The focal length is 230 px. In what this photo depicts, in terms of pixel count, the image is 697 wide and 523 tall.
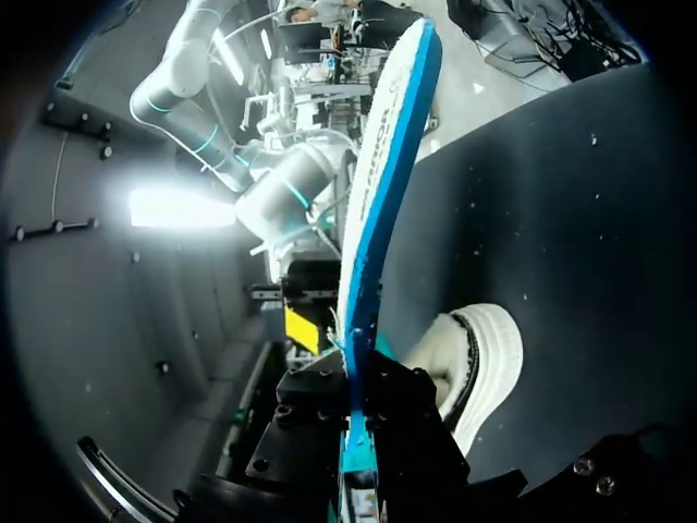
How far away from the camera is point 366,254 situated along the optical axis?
69 mm

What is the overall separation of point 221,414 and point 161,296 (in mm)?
1898

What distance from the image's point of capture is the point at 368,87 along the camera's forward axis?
62.38 inches

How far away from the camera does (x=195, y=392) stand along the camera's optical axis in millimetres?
2499

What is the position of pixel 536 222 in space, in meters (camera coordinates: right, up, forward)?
(0.114, 0.029, 0.110)

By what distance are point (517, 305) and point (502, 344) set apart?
3.0 cm

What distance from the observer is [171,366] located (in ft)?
6.933

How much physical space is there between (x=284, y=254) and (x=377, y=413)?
0.282 meters

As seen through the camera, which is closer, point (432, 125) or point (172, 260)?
point (432, 125)

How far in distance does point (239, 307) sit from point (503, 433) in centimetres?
531.8

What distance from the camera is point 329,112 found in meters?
3.055

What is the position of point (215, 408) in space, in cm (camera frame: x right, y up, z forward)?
(-210.6, -207.6, 250.0)

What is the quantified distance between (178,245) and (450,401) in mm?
3553

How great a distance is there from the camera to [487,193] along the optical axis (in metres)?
0.157

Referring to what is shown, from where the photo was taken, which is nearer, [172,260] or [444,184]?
[444,184]

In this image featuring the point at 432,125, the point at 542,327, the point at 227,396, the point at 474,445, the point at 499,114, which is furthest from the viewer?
the point at 227,396

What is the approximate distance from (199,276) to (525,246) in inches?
160.10

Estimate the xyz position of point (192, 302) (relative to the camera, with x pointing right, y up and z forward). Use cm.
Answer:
(-253.0, -51.1, 288.1)

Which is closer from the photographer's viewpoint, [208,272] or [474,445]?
[474,445]

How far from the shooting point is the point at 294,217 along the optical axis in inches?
13.57

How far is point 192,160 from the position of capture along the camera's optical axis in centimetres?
251.1

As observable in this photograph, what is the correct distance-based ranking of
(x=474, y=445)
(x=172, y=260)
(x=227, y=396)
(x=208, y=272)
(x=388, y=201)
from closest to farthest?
(x=388, y=201) < (x=474, y=445) < (x=172, y=260) < (x=227, y=396) < (x=208, y=272)

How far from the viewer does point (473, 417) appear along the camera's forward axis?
14.1 centimetres
